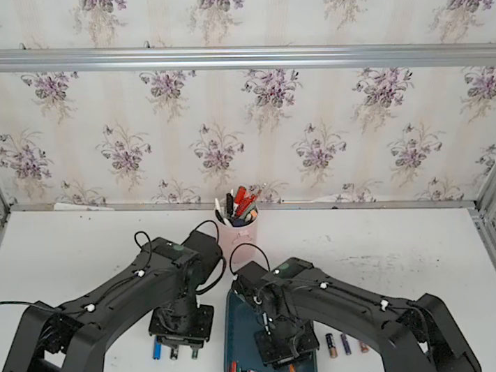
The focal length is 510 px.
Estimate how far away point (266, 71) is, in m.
1.03
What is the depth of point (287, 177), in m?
1.22
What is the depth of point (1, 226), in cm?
123.8
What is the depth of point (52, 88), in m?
1.03
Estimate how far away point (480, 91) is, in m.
1.06
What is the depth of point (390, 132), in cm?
113.0
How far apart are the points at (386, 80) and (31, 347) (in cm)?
86.3
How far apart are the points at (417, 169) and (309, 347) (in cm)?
59.1
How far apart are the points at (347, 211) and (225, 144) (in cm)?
34.7
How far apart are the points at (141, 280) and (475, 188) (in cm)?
96.9
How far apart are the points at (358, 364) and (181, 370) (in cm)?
33.8
